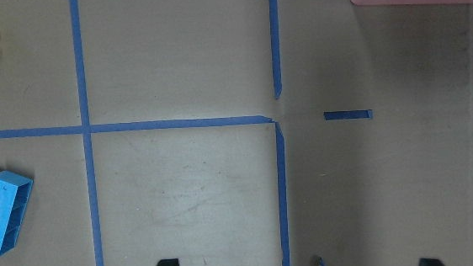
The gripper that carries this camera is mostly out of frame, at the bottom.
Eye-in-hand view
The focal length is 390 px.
The along-axis distance from the fingertips to the blue block @ (x=15, y=186) works out to 29.7 centimetres.
To be in line with the blue block @ (x=15, y=186), the fingertips should slide 31.9 centimetres to the left.
